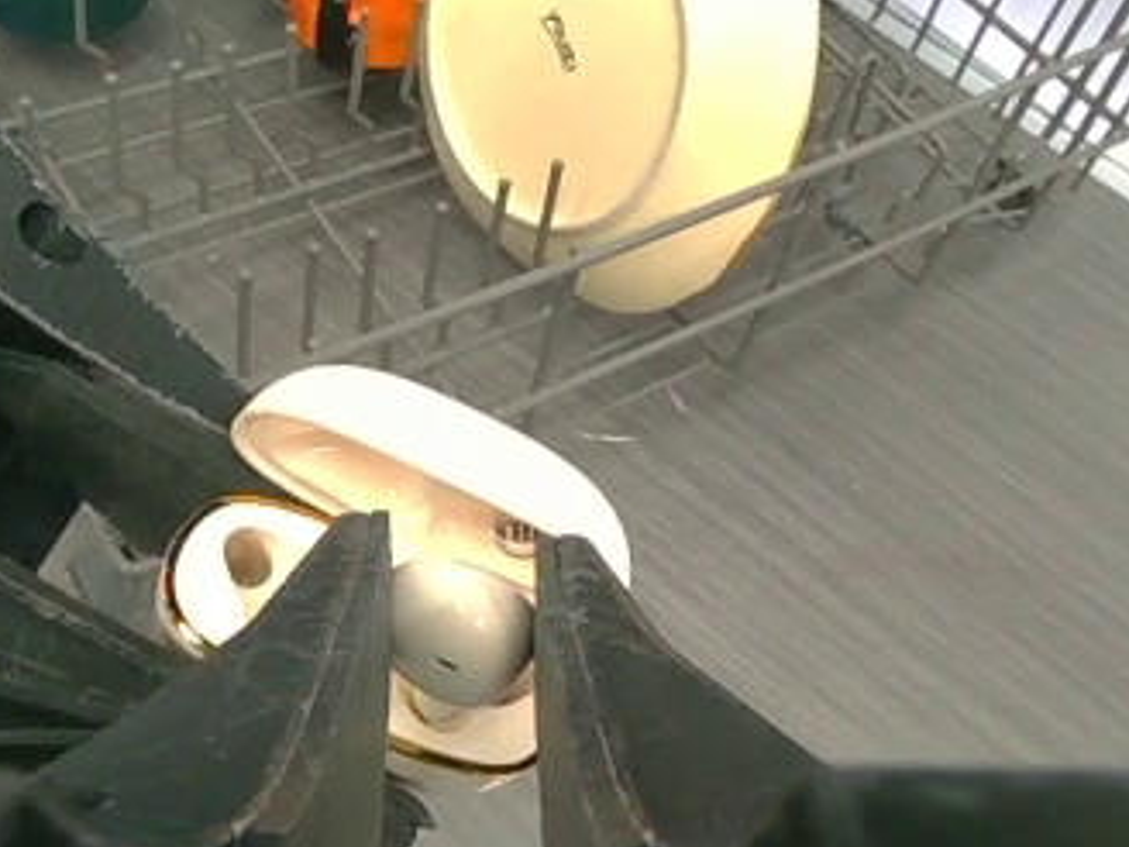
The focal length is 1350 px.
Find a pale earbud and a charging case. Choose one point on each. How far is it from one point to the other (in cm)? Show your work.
Pale earbud: pixel (459, 614), depth ≈ 15.4 cm
Charging case: pixel (352, 438), depth ≈ 16.1 cm
Offset in the image plane ≈ 2.4 cm
Depth offset = 16.1 − 15.4 = 0.7 cm
Total distance = √(offset in the image plane² + depth offset²) = √(2.4² + 0.7²) = 2.5 cm
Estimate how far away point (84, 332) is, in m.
0.172
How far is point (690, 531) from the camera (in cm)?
55.8
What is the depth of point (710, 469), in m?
0.575
